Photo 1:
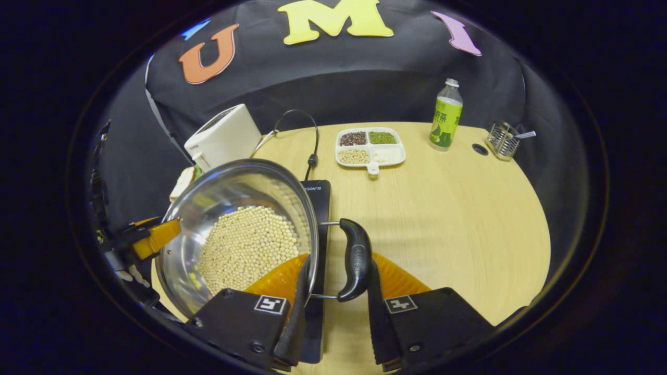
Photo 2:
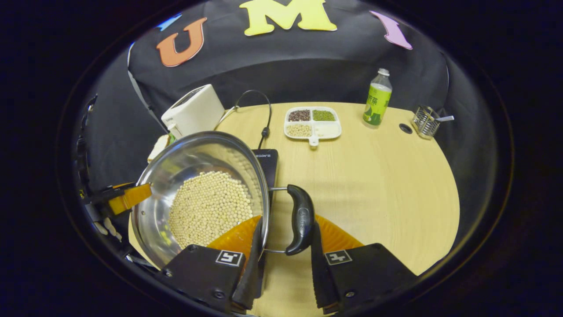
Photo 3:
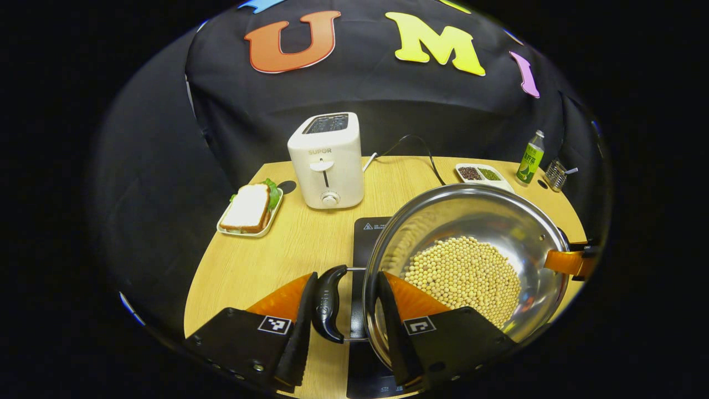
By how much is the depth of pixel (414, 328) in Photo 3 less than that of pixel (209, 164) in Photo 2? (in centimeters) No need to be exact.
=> 17cm
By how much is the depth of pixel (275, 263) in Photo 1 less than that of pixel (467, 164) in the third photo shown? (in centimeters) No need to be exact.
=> 24cm
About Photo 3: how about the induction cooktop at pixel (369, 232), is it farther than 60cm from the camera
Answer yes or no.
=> no
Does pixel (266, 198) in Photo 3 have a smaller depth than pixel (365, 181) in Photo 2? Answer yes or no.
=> no
